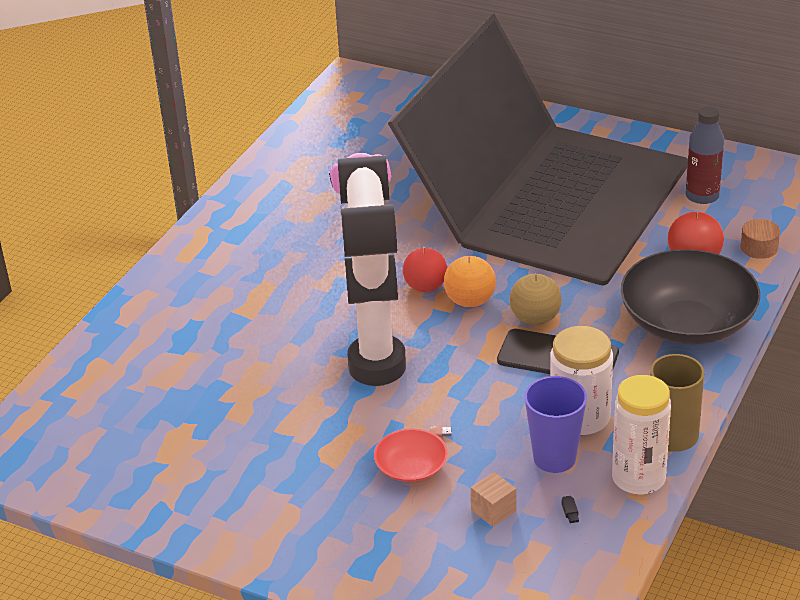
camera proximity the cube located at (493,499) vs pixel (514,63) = cube located at (493,499)
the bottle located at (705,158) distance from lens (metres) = 2.61
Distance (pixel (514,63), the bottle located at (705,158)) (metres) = 0.36
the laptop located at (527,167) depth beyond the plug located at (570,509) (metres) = 0.59
